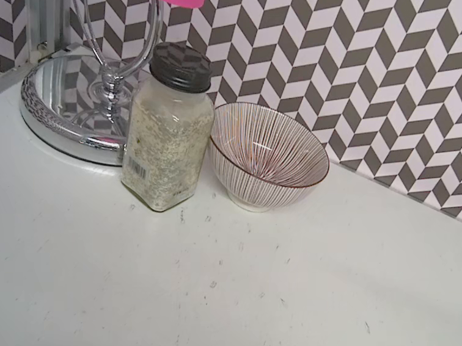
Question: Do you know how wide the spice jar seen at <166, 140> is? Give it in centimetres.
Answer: 5.9 centimetres

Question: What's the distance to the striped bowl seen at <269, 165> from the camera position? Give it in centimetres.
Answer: 41.2 centimetres

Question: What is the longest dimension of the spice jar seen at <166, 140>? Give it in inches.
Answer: 4.9 inches

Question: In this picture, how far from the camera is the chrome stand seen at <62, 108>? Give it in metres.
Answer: 0.365 metres

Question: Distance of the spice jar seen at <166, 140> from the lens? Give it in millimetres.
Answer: 296 millimetres

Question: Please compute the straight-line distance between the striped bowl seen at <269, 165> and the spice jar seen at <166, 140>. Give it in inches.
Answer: 5.4 inches

